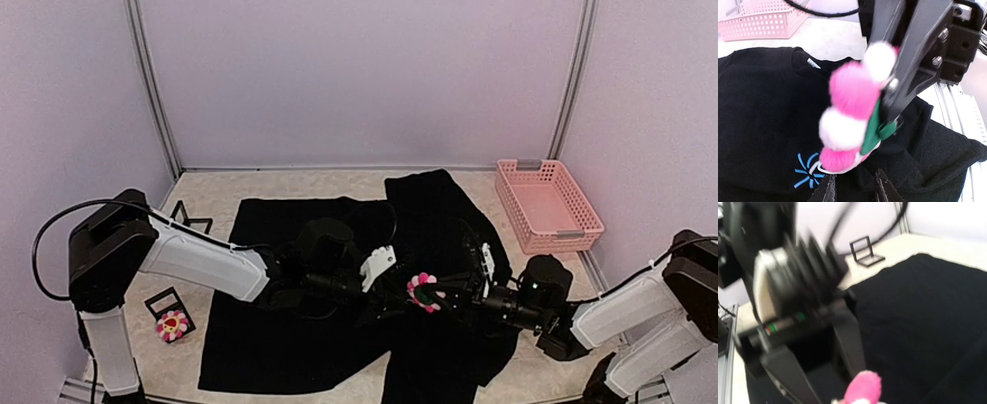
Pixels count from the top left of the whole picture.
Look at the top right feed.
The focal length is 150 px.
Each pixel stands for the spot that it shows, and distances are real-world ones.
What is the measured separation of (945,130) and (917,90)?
200 mm

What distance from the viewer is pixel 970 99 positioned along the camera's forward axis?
284 mm

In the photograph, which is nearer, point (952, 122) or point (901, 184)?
point (901, 184)

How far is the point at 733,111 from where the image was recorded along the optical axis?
19.9cm

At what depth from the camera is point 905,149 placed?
19.5 cm

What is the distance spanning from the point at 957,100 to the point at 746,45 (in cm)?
56.2

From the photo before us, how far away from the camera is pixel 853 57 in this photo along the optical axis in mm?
320

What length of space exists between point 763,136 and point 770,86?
9.5 centimetres

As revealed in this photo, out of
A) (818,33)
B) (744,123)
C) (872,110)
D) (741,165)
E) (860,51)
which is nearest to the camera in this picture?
(872,110)

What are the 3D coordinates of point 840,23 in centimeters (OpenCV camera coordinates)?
(-3.9, -24.2, 42.2)

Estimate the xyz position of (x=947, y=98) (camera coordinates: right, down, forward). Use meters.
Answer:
(0.205, -0.006, 0.277)

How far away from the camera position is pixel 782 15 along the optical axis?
0.285 meters

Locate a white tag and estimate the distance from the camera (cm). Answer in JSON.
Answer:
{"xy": [814, 63], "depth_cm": 27.2}

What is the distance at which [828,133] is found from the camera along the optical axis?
0.151 feet

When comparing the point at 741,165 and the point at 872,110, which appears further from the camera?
the point at 741,165

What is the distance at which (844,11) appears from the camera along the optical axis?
473 millimetres

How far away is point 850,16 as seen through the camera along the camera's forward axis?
464 mm

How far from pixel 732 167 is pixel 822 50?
292 millimetres
